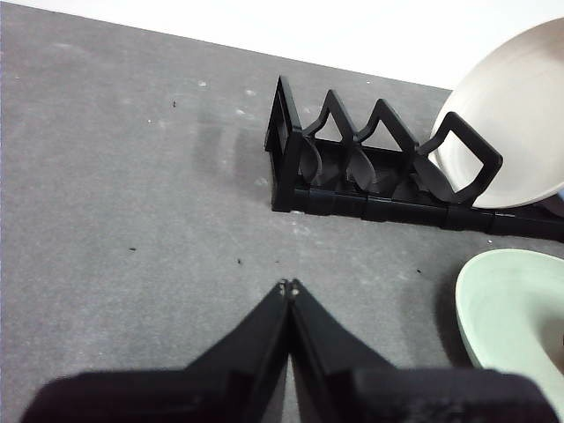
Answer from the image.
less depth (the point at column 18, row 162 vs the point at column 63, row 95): The point at column 18, row 162
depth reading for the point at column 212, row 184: 359mm
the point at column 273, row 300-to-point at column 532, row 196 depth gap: 242mm
